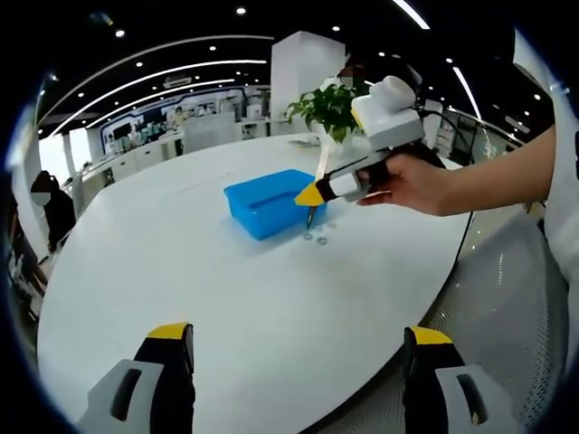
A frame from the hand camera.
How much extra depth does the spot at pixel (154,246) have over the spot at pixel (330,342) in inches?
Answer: 4.0
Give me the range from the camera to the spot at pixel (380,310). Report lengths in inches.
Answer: 7.8
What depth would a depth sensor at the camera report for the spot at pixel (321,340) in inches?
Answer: 6.8
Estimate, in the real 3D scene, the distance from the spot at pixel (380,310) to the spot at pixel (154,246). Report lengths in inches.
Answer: 14.7
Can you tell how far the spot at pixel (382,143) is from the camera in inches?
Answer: 6.4
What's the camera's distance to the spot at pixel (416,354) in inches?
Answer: 2.5
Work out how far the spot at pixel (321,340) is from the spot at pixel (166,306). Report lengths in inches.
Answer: 7.6
